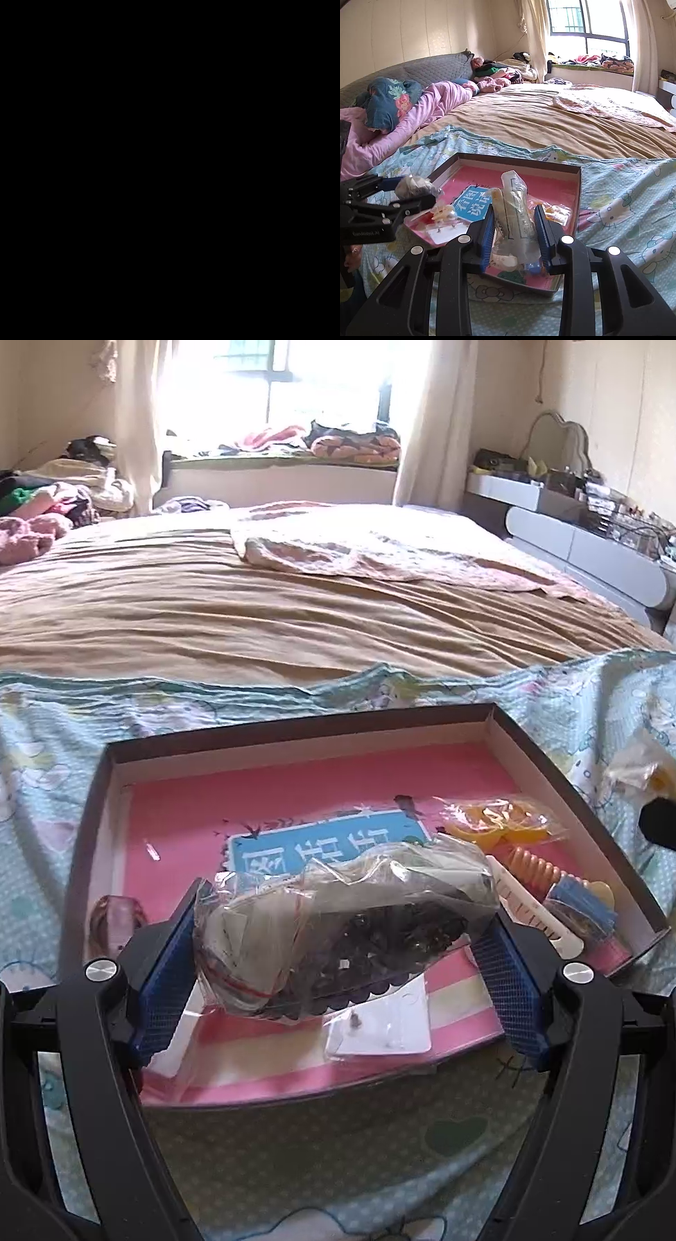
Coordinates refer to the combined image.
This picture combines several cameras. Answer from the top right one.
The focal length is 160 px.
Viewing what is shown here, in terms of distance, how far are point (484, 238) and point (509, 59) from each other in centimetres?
270.5

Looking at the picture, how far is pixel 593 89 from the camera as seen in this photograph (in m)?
1.099

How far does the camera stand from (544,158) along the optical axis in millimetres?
349

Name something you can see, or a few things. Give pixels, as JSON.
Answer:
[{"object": "slim clear packet", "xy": [517, 206]}]

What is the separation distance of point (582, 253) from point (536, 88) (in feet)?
4.697

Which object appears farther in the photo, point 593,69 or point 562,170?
point 593,69

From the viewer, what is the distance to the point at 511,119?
0.663 m

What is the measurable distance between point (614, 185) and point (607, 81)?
258.9 cm

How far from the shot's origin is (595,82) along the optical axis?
2.027 m

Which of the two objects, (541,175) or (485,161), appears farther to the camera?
(485,161)

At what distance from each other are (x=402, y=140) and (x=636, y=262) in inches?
34.89

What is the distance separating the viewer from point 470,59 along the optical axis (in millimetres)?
1799

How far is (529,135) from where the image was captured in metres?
0.513

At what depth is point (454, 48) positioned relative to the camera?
170.7 cm

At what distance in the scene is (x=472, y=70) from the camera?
6.104 ft

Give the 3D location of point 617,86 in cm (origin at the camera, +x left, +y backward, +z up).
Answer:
(-173.5, -184.3, 132.7)

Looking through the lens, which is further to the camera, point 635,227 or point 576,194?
point 576,194

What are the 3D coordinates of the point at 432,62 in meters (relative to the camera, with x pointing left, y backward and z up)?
(0.889, -1.384, 1.226)
